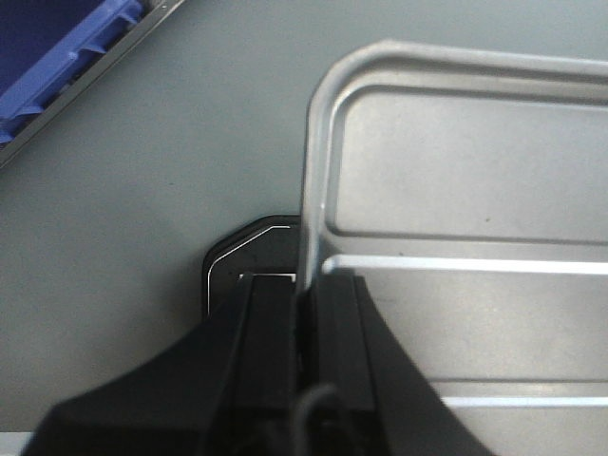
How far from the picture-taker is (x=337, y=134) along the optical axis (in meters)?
0.125

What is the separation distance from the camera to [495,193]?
0.442 ft

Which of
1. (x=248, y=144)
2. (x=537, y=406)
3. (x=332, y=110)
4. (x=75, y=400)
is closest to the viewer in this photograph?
(x=75, y=400)

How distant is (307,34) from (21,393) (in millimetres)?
1008

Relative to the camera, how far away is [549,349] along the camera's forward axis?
0.509 feet

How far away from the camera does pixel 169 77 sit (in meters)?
0.858

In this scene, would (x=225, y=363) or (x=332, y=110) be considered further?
(x=332, y=110)

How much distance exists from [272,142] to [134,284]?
426 millimetres

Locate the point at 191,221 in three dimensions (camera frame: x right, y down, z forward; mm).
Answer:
(-210, 32, 959)

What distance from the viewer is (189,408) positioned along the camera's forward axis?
0.201 feet

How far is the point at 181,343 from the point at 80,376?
3.688 feet

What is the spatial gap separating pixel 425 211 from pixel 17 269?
1.065 metres

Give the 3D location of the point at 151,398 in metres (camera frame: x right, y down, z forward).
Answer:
(-0.019, 0.026, 0.063)

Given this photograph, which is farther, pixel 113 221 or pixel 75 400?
pixel 113 221

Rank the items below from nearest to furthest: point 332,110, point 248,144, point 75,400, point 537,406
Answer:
point 75,400 → point 332,110 → point 537,406 → point 248,144

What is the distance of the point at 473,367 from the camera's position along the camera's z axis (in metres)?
0.153

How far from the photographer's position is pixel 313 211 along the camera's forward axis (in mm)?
124

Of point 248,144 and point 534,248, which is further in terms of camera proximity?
point 248,144

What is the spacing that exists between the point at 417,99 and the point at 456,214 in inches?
1.40

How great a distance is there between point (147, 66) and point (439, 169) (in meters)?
0.855

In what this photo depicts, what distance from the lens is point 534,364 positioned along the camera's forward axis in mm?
156

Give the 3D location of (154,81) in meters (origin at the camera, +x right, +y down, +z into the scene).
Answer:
(-0.260, -0.234, 0.876)

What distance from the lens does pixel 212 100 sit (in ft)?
2.802
